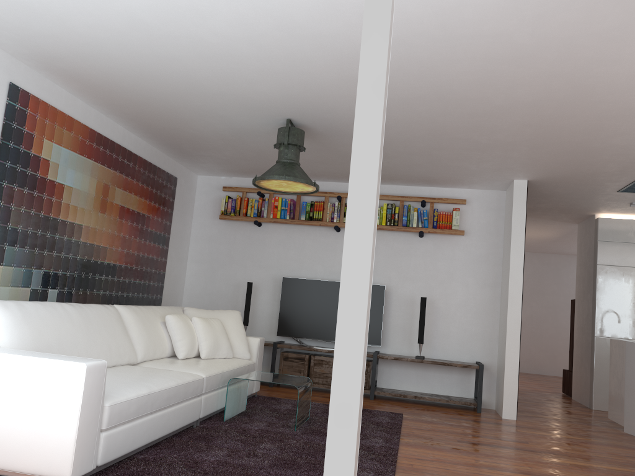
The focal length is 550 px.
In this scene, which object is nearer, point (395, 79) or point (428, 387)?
point (395, 79)

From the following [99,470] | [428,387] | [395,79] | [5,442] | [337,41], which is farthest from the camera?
[428,387]

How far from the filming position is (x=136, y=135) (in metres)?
5.59

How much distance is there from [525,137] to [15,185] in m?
3.99

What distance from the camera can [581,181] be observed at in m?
5.77

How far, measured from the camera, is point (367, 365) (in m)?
6.18

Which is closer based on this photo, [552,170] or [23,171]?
[23,171]

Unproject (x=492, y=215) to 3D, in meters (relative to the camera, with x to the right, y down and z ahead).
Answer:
(2.05, -0.27, 6.45)

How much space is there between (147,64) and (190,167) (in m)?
2.99

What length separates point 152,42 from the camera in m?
3.46

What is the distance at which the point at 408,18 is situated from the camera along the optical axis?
2.90 meters

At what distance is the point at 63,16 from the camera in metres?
3.23

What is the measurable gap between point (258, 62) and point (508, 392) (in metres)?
4.15

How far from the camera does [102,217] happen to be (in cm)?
508

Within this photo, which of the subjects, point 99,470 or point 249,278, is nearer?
point 99,470

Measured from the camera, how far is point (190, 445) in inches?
136

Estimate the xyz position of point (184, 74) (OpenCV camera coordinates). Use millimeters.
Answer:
(-949, -1166, 3925)

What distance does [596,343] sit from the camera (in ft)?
22.8

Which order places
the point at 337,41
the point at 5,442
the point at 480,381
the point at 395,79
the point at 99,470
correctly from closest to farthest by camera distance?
the point at 5,442, the point at 99,470, the point at 337,41, the point at 395,79, the point at 480,381

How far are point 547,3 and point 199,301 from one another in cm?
537

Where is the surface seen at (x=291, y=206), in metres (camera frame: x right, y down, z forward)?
(-0.32, -0.39, 6.69)

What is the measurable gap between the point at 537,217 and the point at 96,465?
6799mm

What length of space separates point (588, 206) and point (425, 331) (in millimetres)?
2647
